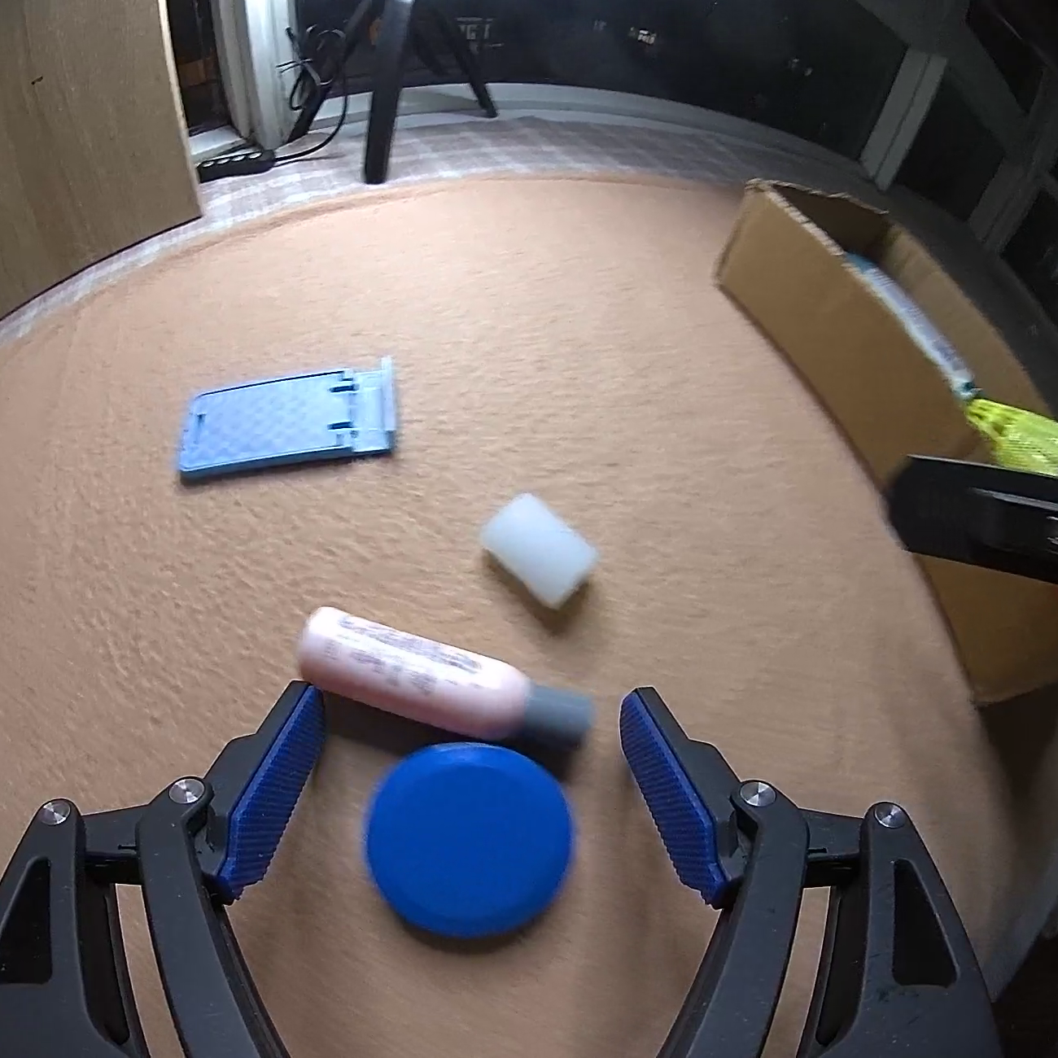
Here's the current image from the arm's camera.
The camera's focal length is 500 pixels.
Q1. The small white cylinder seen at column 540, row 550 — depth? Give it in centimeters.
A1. 13.5

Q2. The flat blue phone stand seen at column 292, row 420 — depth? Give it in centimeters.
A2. 16.0

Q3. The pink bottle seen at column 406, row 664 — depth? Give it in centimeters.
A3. 11.5

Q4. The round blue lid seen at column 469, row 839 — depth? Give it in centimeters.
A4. 10.1

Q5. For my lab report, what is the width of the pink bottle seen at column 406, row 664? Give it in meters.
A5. 0.020

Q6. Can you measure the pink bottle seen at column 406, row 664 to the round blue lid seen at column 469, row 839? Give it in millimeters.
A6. 44

